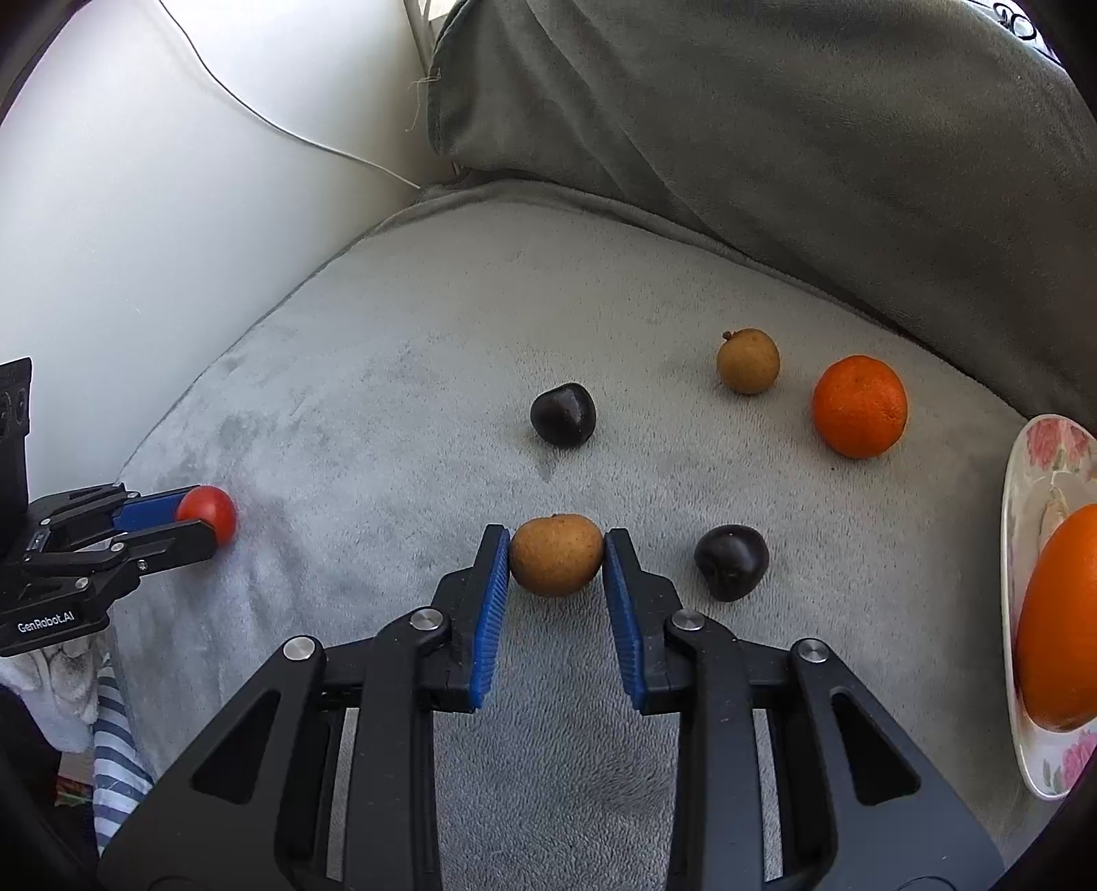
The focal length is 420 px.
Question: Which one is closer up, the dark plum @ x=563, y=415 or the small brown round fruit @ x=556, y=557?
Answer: small brown round fruit

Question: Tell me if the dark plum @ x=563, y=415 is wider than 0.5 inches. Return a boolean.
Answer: true

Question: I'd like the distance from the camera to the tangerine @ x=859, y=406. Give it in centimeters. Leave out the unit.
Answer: 12.2

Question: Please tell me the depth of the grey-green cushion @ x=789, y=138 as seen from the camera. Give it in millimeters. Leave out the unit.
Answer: 141

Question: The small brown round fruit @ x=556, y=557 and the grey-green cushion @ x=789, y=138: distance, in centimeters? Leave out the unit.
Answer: 21.0

